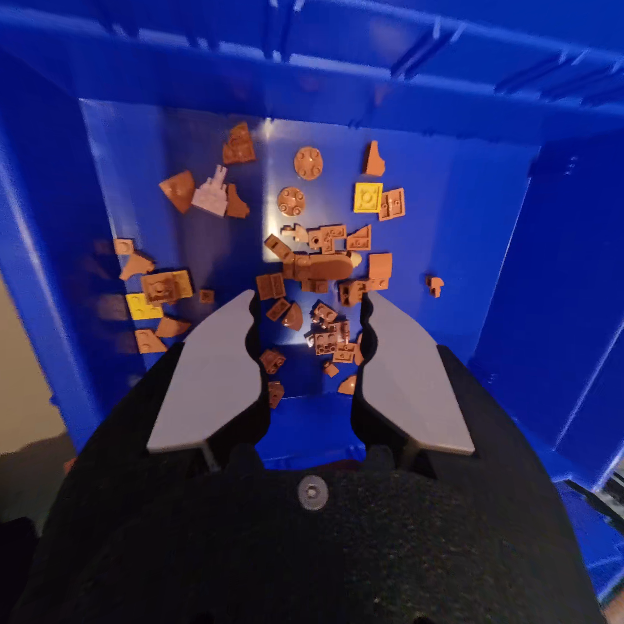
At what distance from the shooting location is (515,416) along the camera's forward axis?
20.1 cm

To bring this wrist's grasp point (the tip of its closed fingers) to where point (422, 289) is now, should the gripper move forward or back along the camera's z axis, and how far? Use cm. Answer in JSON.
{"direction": "forward", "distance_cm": 5.1}

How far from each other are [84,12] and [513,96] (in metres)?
0.152

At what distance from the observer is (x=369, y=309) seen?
0.372 feet

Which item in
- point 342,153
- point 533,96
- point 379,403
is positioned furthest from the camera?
point 342,153

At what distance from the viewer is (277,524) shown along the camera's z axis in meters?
0.045

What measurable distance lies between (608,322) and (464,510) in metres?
0.174

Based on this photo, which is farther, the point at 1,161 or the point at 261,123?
the point at 261,123

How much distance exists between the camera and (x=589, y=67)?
0.297 ft

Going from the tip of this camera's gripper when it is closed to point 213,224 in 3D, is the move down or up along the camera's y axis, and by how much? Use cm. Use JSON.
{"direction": "up", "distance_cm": 4.0}

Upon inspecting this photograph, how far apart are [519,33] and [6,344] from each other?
0.268 m

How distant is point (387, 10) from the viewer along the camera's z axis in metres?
0.070

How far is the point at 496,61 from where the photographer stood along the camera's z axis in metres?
0.090

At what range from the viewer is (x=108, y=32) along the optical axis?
0.079m

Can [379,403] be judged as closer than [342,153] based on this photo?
Yes

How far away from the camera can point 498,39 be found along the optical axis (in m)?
0.079

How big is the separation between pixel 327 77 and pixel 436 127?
7.9cm

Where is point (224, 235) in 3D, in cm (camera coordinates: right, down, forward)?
(-5.1, -4.5, 15.2)

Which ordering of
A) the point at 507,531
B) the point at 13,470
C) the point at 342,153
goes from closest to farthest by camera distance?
the point at 507,531, the point at 342,153, the point at 13,470

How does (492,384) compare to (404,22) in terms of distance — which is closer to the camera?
(404,22)

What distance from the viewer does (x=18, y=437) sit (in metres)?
0.174

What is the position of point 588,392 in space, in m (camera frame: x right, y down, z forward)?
(0.168, 0.049, 0.159)

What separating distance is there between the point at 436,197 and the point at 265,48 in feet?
0.425

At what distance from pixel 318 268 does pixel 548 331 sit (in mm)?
161

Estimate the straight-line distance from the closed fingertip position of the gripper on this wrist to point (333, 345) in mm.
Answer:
55

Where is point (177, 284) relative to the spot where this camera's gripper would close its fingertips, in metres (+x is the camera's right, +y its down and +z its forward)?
(-0.078, -0.007, 0.009)

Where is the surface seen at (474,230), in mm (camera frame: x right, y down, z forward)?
(115, -58, 185)
